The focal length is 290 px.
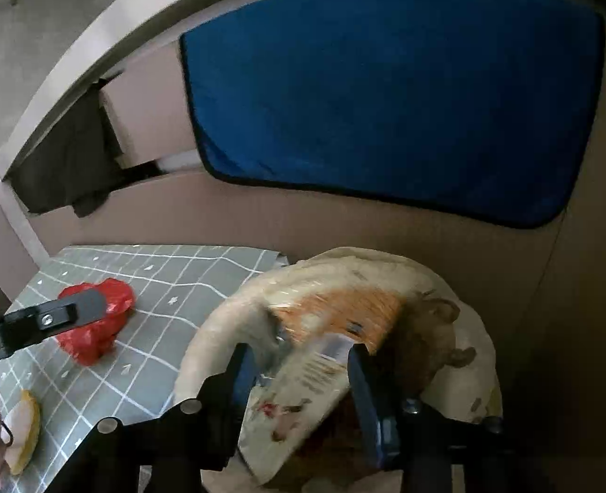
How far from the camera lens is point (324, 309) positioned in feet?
0.74

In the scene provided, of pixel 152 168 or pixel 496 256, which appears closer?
pixel 496 256

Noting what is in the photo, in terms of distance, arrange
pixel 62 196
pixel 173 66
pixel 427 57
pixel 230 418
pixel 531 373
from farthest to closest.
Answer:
pixel 62 196 > pixel 531 373 > pixel 173 66 > pixel 427 57 > pixel 230 418

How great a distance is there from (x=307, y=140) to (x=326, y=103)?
3.8 cm

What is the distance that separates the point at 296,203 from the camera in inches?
11.41

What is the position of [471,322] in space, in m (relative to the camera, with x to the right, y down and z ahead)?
(0.120, 0.051, 0.174)

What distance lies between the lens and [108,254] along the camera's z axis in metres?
0.44

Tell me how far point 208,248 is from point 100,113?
0.816ft

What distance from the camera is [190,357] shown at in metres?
0.21

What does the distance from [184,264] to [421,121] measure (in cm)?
31.6

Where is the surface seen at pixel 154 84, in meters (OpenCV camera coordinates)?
(-0.158, -0.181, 0.247)

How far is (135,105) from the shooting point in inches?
10.69

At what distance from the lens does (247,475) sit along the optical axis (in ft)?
0.44

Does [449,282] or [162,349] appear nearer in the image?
[162,349]

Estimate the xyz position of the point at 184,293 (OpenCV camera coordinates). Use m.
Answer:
(-0.134, 0.051, 0.304)

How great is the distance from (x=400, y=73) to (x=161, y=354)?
12.36 inches

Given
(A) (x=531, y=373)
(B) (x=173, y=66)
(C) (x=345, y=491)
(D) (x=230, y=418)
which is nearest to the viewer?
(D) (x=230, y=418)

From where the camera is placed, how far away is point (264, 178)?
0.28m

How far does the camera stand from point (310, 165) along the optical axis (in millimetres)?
251

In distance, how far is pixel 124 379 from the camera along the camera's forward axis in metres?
0.22

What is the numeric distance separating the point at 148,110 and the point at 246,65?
0.472 ft

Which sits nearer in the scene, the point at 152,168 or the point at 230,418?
the point at 230,418

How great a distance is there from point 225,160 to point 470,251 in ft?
0.84
